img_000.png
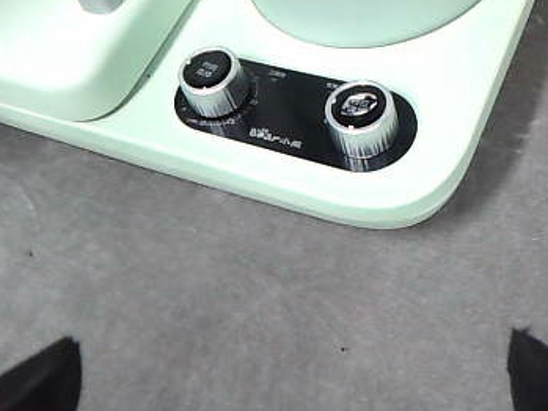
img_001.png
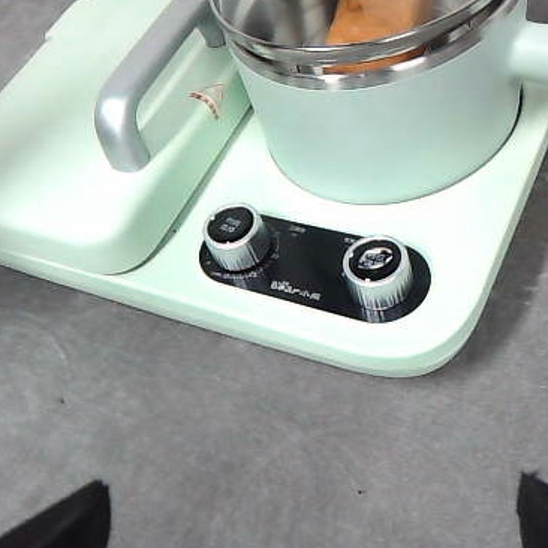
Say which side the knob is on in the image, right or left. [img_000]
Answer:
right
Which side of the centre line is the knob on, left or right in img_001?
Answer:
right
